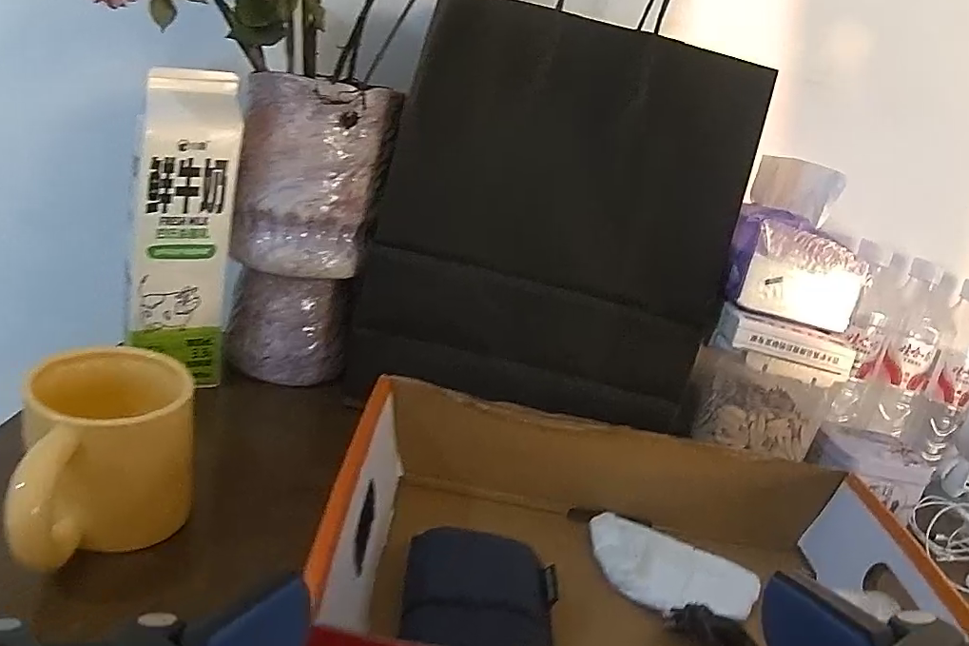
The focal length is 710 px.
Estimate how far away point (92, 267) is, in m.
0.617
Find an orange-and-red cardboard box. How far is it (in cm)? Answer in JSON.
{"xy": [435, 456], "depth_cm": 44.8}
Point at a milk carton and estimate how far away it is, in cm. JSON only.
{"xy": [191, 129], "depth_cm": 41.9}
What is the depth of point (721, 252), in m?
0.496
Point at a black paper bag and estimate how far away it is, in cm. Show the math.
Location: (571, 164)
Opposite edges: (390, 172), (726, 256)
Size in the image = sqrt((726 - 390)^2 + (256 - 172)^2) = 346 px
Real size ≈ 25.1 cm
Depth = focal length * real size / size in the image = 710 * 25.1 / 346 = 51.5 cm
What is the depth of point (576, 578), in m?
0.406
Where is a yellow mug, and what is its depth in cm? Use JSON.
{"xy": [102, 478], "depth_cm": 29.2}
